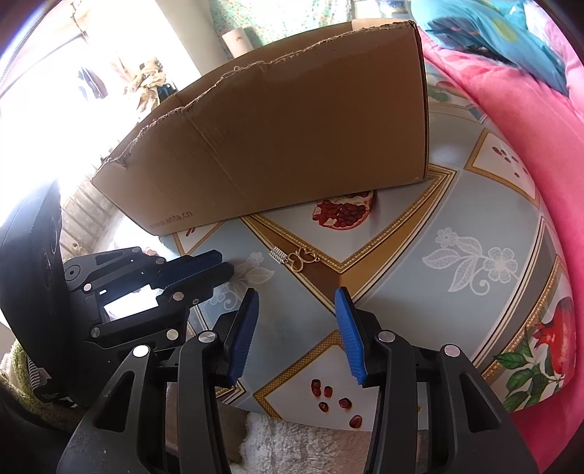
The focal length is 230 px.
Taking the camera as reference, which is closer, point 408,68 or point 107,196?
point 408,68

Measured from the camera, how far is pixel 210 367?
6.5 centimetres

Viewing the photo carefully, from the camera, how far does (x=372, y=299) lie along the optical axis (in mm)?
119

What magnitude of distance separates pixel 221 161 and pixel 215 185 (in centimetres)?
2.5

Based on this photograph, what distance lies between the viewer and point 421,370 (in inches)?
2.49

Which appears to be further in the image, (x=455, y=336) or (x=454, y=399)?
(x=455, y=336)

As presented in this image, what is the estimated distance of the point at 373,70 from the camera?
83 millimetres

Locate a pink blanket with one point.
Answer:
(511, 120)

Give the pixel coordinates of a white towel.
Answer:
[292, 445]

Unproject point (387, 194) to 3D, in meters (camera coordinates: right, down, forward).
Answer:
(0.065, -0.033, 0.154)

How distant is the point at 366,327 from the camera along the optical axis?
0.086m

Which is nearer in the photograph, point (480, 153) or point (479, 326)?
point (479, 326)

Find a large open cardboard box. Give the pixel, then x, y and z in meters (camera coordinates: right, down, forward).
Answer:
[292, 135], at (-0.003, -0.062, 0.123)

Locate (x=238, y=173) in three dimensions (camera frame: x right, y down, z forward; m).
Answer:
(-0.042, -0.047, 0.151)

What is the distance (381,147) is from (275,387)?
6.18 inches

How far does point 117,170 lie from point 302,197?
165 mm

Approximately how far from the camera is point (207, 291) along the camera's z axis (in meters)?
0.139

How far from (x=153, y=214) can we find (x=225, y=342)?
0.603 feet

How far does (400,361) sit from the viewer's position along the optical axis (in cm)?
6.3

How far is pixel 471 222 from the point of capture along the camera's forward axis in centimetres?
10.8
